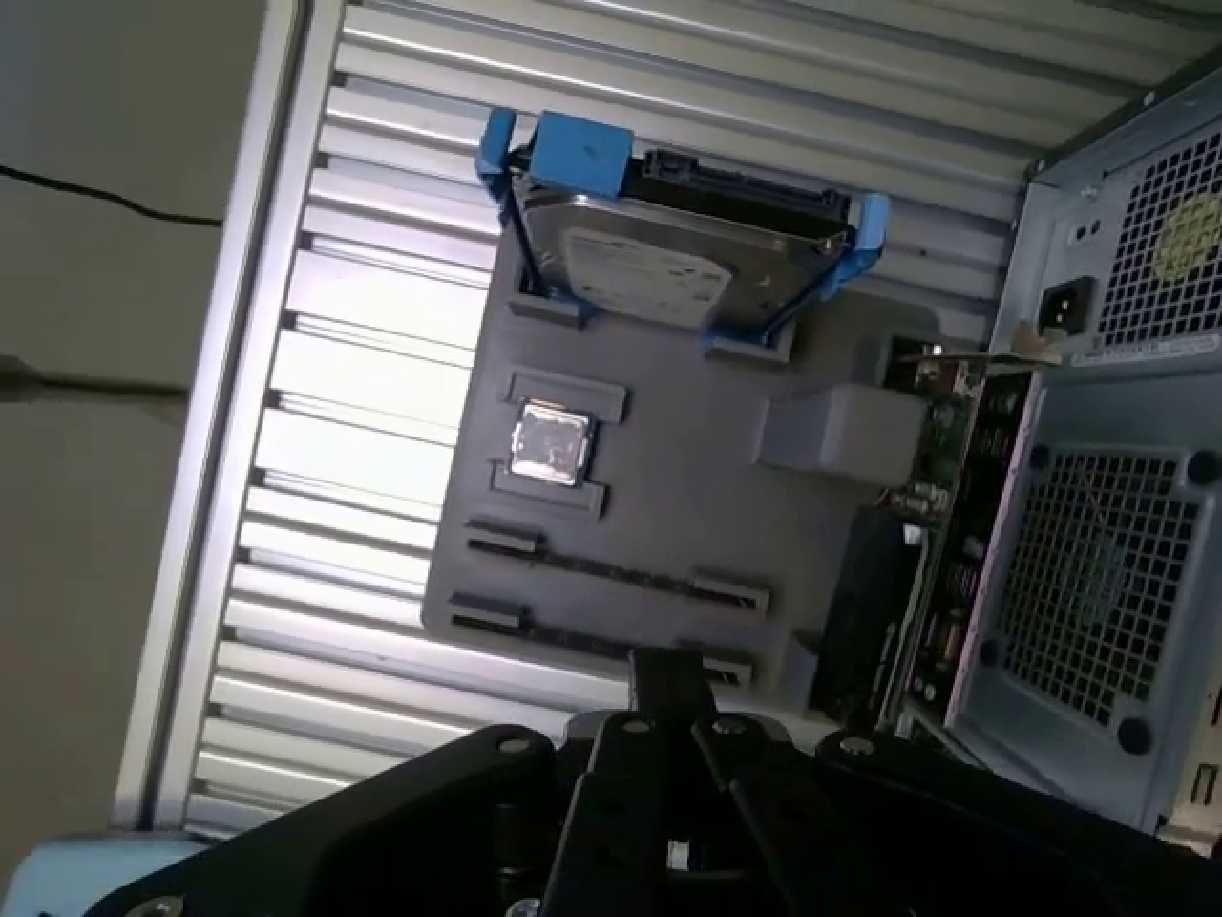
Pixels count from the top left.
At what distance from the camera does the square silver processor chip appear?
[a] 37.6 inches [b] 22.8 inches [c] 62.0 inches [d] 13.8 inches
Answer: [d] 13.8 inches
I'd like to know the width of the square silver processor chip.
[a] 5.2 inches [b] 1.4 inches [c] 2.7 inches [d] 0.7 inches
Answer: [b] 1.4 inches
